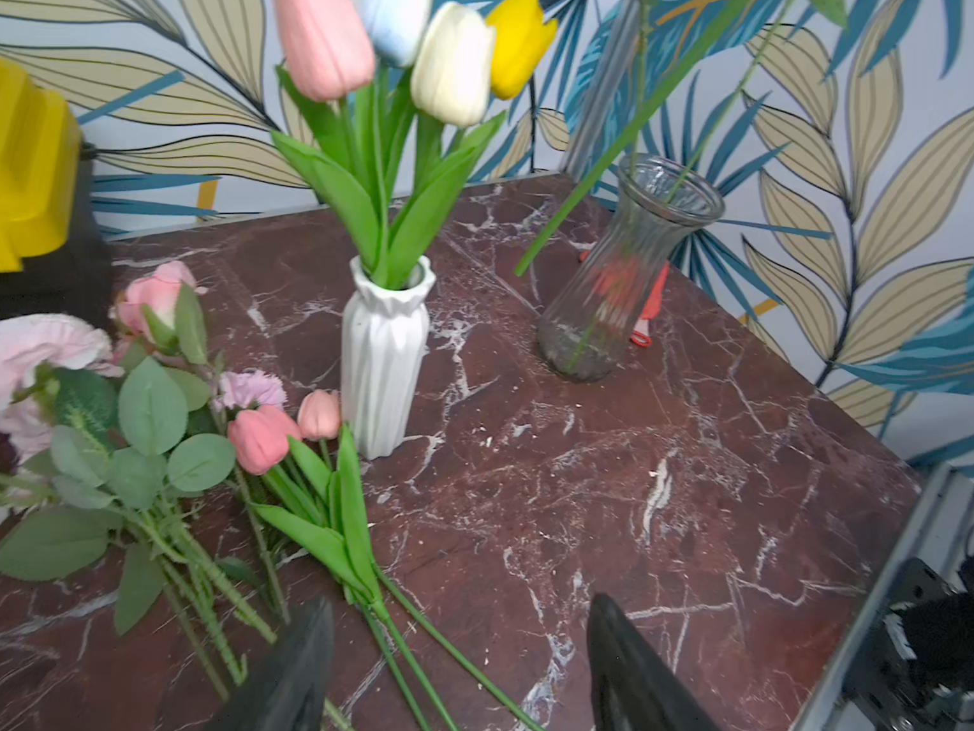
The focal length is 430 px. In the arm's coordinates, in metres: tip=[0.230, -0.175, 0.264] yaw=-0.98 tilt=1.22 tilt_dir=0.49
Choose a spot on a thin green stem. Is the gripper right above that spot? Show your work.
Thin green stem: at (396, 592)
Going straight down, the gripper lands at: (358, 725)
Offset right in the image ≈ 0.017 m
Offset up in the image ≈ 0.075 m
Image right, in the arm's axes = (cos(yaw), sin(yaw)) = (cos(-0.98), sin(-0.98)) = (0.557, -0.830)
Image up, in the arm's axes = (-sin(yaw), cos(yaw)) = (0.830, 0.557)
Move = offset right × image right + offset up × image up = 0.017 × (0.557, -0.830) + 0.075 × (0.830, 0.557) = (0.072, 0.028) m
New position = tip + move = (0.230, -0.175) + (0.072, 0.028) = (0.302, -0.147) m
Distance to move = √(0.072² + 0.028²) = 0.077 m
Lined up (within 0.02 m)? 0.077 ≥ 0.02, so no
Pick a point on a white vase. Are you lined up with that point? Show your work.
White vase: at (383, 315)
Going straight down, the gripper lands at: (358, 725)
Offset right in the image ≈ -0.025 m (measured in the arm's xy plane; from this camera angle, the point appears right of the landing spot)
Offset up in the image ≈ 0.183 m
Image right, in the arm's axes = (cos(yaw), sin(yaw)) = (cos(-0.98), sin(-0.98)) = (0.557, -0.830)
Image up, in the arm's axes = (-sin(yaw), cos(yaw)) = (0.830, 0.557)
Move = offset right × image right + offset up × image up = -0.025 × (0.557, -0.830) + 0.183 × (0.830, 0.557) = (0.138, 0.123) m
New position = tip + move = (0.230, -0.175) + (0.138, 0.123) = (0.368, -0.052) m
Distance to move = √(0.138² + 0.123²) = 0.185 m
Lined up (within 0.02 m)? 0.185 ≥ 0.02, so no
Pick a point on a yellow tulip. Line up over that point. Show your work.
Yellow tulip: at (523, 36)
Going straight down, the gripper lands at: (358, 725)
Offset right in the image ≈ 0.019 m
Offset up in the image ≈ 0.227 m
Image right, in the arm's axes = (cos(yaw), sin(yaw)) = (cos(-0.98), sin(-0.98)) = (0.557, -0.830)
Image up, in the arm's axes = (-sin(yaw), cos(yaw)) = (0.830, 0.557)
Move = offset right × image right + offset up × image up = 0.019 × (0.557, -0.830) + 0.227 × (0.830, 0.557) = (0.199, 0.111) m
New position = tip + move = (0.230, -0.175) + (0.199, 0.111) = (0.429, -0.064) m
Distance to move = √(0.199² + 0.111²) = 0.228 m
Lined up already (within 0.02 m)? 0.228 ≥ 0.02, so no
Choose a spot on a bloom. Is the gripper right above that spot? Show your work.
Bloom: at (451, 76)
Going straight down, the gripper lands at: (358, 725)
Offset right in the image ≈ -0.013 m (measured in the arm's xy plane; from this camera angle, the point appears right of the landing spot)
Offset up in the image ≈ 0.189 m
Image right, in the arm's axes = (cos(yaw), sin(yaw)) = (cos(-0.98), sin(-0.98)) = (0.557, -0.830)
Image up, in the arm's axes = (-sin(yaw), cos(yaw)) = (0.830, 0.557)
Move = offset right × image right + offset up × image up = -0.013 × (0.557, -0.830) + 0.189 × (0.830, 0.557) = (0.150, 0.116) m
New position = tip + move = (0.230, -0.175) + (0.150, 0.116) = (0.380, -0.059) m
Distance to move = √(0.150² + 0.116²) = 0.190 m
Lined up (within 0.02 m)? 0.190 ≥ 0.02, so no
